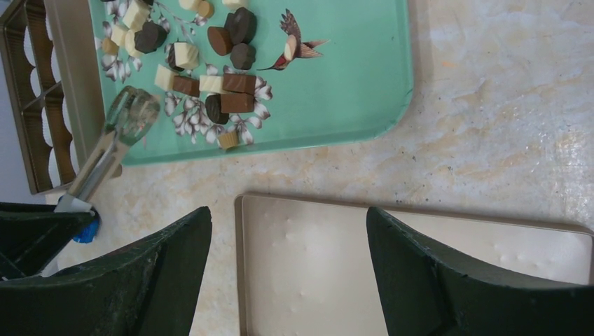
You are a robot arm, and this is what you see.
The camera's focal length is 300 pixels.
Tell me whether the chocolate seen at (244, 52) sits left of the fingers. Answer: Yes
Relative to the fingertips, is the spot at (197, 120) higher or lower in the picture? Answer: Higher
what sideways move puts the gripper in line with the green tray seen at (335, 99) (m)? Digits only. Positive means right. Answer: +0.041
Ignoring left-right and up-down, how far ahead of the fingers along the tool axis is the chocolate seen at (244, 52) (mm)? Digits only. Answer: 215
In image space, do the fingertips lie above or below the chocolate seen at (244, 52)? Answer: Below
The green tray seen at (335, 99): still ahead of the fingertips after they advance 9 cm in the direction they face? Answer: Yes
